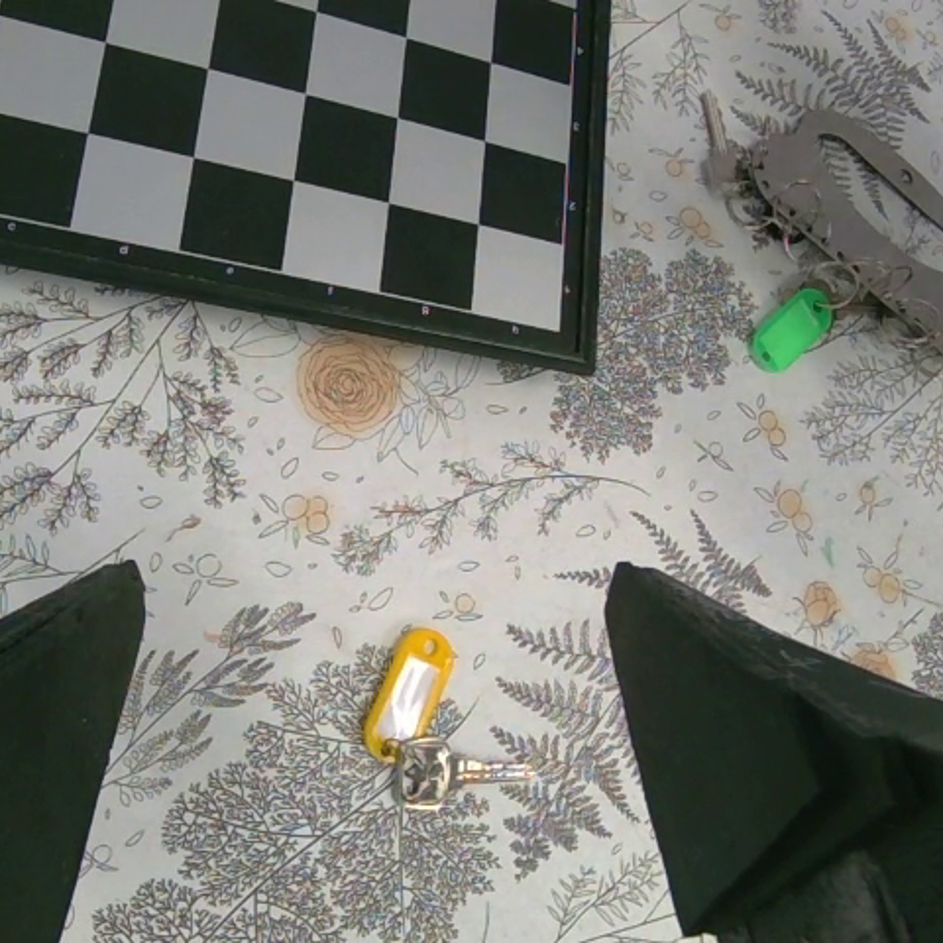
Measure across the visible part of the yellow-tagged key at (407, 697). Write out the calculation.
True size ≈ 4.8 cm
Edge pixels: (382, 759), (436, 630)
Size in the image = √((436 - 382)² + (759 - 630)²) = 140 px
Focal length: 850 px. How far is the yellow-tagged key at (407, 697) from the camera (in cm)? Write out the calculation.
Depth = focal length × true size / size in the image = 850 × 4.8 / 140 = 29.1 cm
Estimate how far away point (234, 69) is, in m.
0.303
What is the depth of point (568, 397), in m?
0.341
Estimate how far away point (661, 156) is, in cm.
37.5
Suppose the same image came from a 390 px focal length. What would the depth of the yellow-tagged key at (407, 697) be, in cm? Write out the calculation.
Depth = focal length × true size / size in the image = 390 × 4.8 / 140 = 13.4 cm
